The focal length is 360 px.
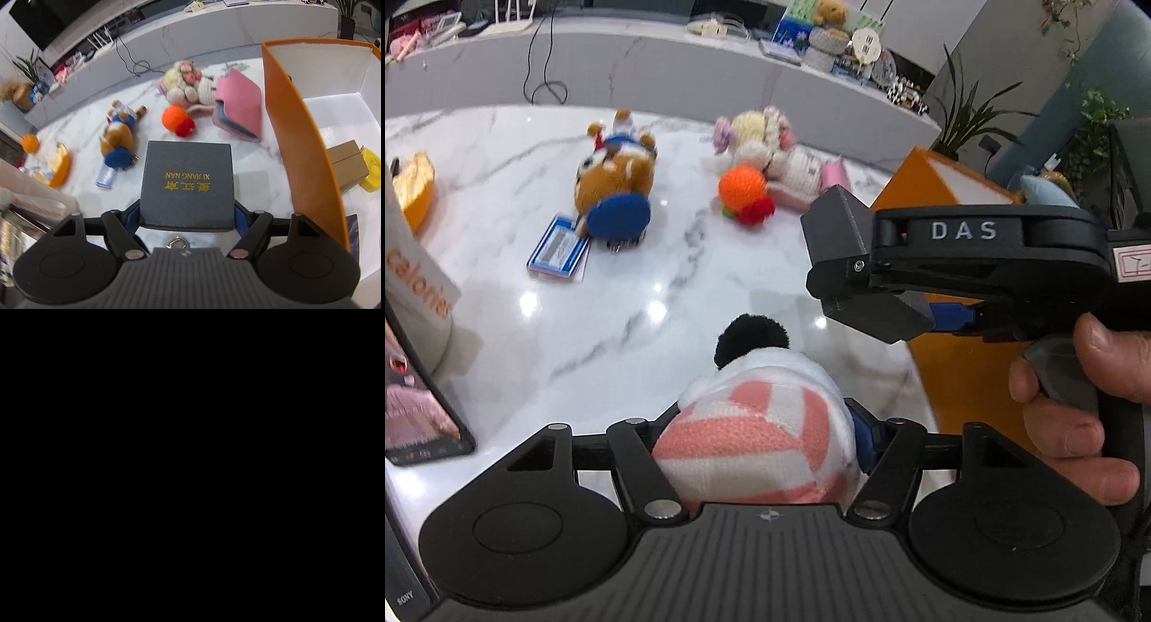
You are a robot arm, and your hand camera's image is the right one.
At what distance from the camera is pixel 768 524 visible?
0.184 ft

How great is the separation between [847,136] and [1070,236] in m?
1.42

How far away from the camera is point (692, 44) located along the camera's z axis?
2.873 feet

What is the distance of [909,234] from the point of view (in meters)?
0.10

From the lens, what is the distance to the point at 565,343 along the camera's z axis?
0.20 meters

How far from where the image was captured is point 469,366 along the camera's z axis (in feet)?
0.55

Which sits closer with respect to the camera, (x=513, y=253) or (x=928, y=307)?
(x=928, y=307)

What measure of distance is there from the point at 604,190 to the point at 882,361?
0.833 ft

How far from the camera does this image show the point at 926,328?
0.20 m

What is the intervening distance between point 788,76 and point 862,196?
91.5cm

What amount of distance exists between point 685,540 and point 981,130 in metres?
1.81

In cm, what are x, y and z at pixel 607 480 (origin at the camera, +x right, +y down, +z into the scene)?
(-9.0, 8.9, 16.8)

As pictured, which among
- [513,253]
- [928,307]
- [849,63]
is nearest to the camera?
[928,307]

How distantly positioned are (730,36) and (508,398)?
137.8cm

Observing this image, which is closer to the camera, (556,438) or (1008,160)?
(556,438)

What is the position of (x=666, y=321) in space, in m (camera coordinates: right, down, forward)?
(-0.070, 0.001, 0.239)

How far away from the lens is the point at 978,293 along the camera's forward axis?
115 millimetres

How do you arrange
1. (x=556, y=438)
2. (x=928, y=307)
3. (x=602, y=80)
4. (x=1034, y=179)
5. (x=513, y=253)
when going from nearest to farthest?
(x=556, y=438) < (x=928, y=307) < (x=513, y=253) < (x=1034, y=179) < (x=602, y=80)

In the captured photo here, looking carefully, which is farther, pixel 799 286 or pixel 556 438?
pixel 799 286

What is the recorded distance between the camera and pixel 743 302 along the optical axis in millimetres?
271

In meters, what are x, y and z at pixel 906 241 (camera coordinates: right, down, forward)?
(0.043, -0.025, 0.106)

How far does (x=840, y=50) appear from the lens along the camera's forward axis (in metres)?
1.02

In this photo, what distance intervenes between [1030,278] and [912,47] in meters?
1.65
